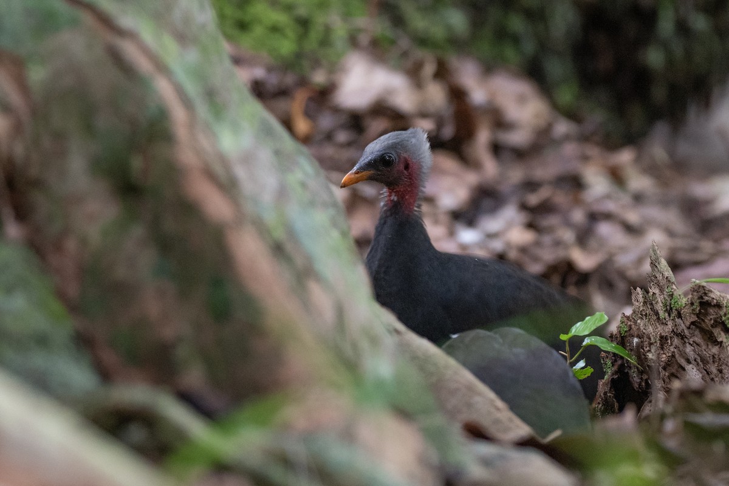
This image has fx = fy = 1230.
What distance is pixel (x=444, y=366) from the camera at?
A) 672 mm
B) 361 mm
A
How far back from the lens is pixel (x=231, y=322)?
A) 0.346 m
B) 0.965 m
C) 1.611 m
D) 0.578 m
D
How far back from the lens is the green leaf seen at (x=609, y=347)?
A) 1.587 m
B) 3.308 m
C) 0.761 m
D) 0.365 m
C
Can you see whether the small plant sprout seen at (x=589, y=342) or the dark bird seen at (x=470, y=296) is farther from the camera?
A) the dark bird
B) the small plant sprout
A
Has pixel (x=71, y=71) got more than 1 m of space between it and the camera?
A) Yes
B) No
B
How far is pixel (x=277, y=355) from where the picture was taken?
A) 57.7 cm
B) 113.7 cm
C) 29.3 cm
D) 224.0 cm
A
